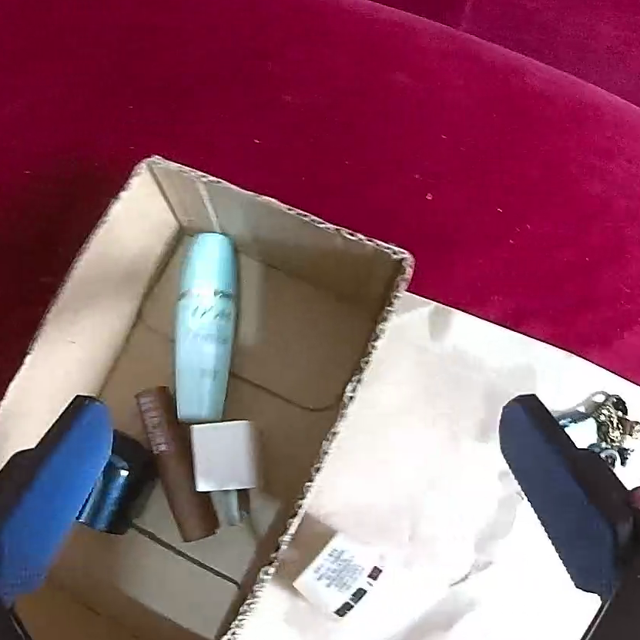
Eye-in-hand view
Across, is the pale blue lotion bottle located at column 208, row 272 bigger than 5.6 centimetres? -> No.
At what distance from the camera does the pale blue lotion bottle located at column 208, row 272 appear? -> 214 millimetres.
